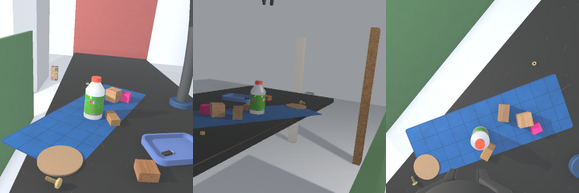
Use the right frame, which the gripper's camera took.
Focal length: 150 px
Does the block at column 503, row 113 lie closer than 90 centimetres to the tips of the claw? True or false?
True
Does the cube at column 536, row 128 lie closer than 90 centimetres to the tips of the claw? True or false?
True
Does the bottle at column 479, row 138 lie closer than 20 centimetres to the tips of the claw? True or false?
False
